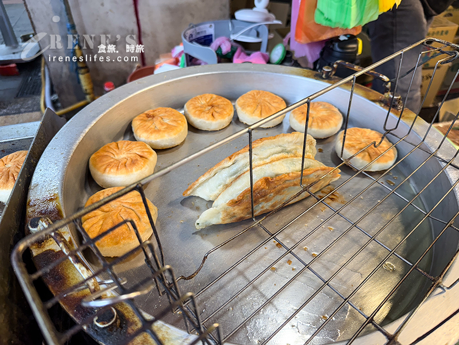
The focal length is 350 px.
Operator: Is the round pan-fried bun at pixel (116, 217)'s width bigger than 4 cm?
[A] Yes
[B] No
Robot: A
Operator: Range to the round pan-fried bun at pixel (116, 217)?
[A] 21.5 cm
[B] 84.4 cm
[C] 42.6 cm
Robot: C
